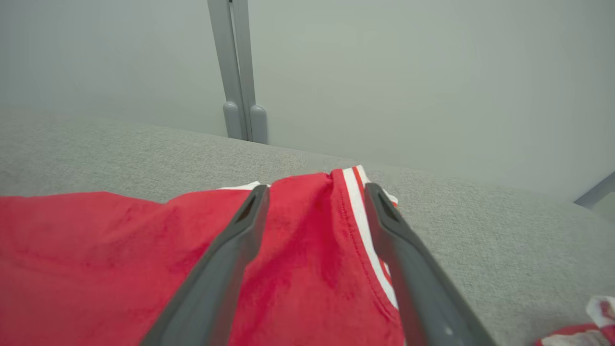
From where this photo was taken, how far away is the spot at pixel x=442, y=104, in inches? 20.1 in
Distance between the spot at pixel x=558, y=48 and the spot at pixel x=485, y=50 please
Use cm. 13.0 cm
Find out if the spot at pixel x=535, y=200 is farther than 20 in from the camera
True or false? false
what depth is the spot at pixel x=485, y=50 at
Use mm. 424 mm
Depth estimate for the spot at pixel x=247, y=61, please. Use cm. 50.5 cm
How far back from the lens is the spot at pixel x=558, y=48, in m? 0.401 m
